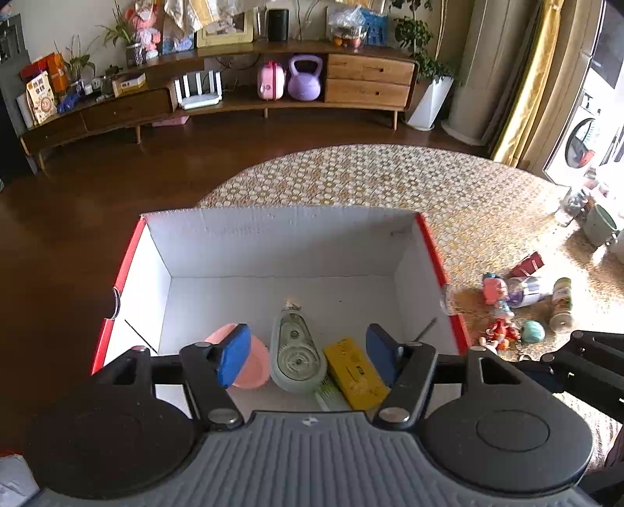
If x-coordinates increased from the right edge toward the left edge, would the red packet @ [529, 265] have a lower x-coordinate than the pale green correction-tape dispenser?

yes

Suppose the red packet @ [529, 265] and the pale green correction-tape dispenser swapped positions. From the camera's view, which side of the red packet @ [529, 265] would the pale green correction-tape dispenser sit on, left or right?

right

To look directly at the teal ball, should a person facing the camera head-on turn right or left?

left

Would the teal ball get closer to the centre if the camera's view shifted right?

yes

